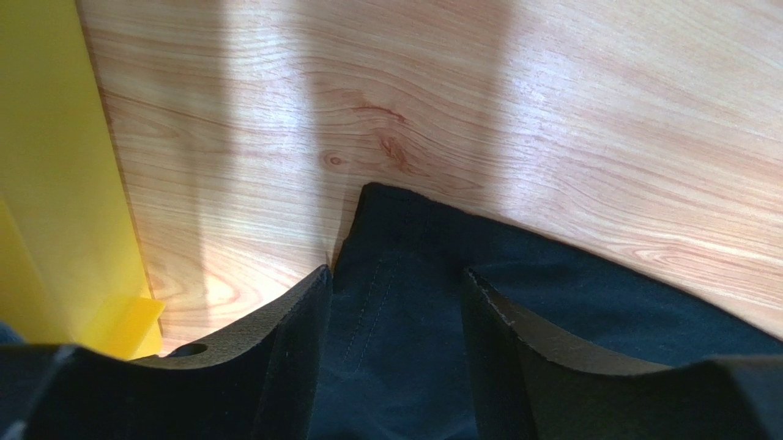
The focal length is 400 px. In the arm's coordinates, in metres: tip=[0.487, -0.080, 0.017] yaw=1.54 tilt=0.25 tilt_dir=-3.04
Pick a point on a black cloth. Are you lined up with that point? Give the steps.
Black cloth: pixel (393, 395)
Where the gripper would land: (395, 273)
Offset right in the picture: about -0.001 m
Offset up in the picture: about -0.081 m
Picture right, in the arm's axes = (cos(yaw), sin(yaw)) = (cos(1.54), sin(1.54)) = (0.031, 1.000)
Picture up, in the arm's axes = (-sin(yaw), cos(yaw)) = (-1.000, 0.031)
Move = offset right * picture right + offset up * picture up = -0.001 * (0.031, 1.000) + (-0.081) * (-1.000, 0.031) = (0.081, -0.004) m
Target = tip + move = (0.487, -0.080) + (0.081, -0.004) = (0.568, -0.084) m
Distance to move = sqrt(0.081^2 + (-0.004)^2) = 0.081 m
Lined up (within 0.02 m)? 0.081 >= 0.02, so no
